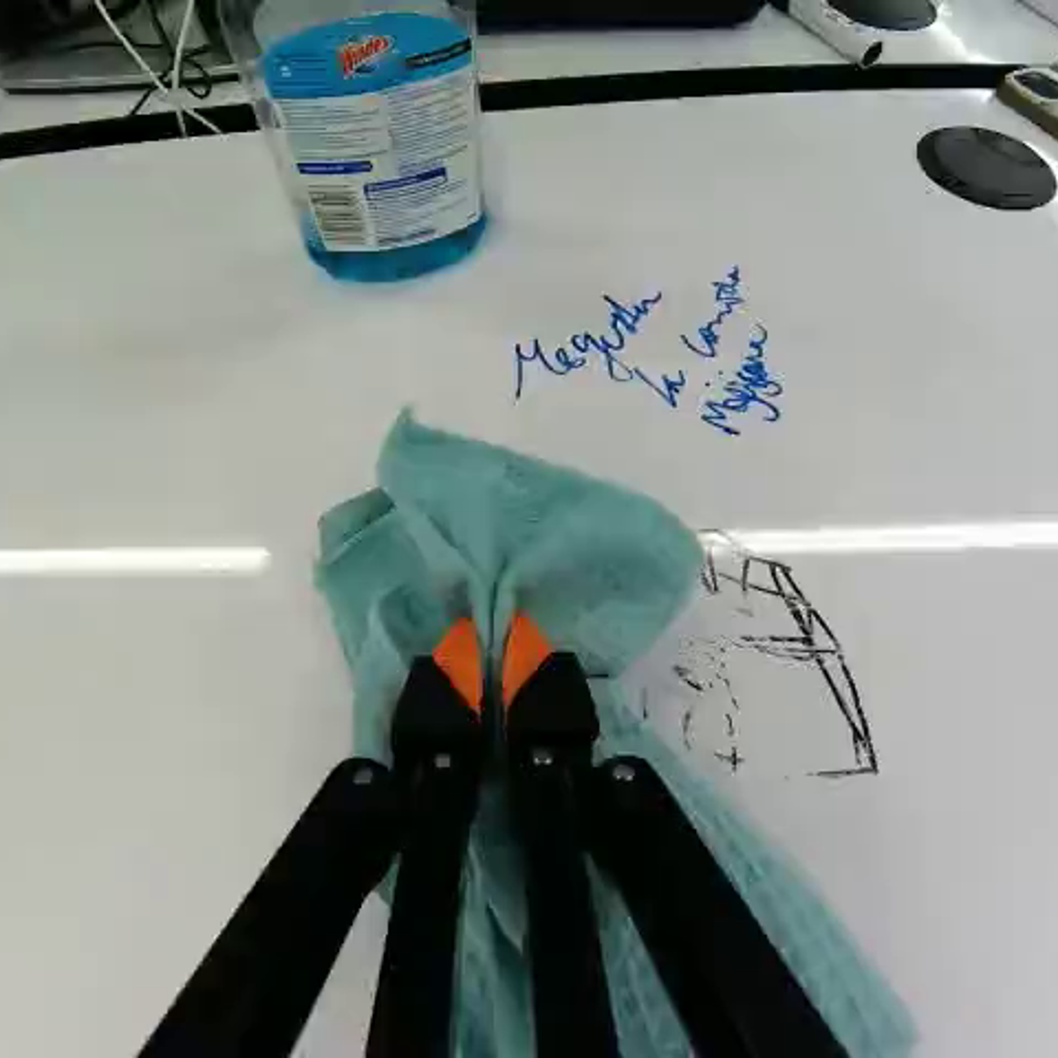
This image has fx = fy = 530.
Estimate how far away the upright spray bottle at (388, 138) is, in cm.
26.1
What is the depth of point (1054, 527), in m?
0.23
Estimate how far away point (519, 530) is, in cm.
18.0
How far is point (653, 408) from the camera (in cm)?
27.2
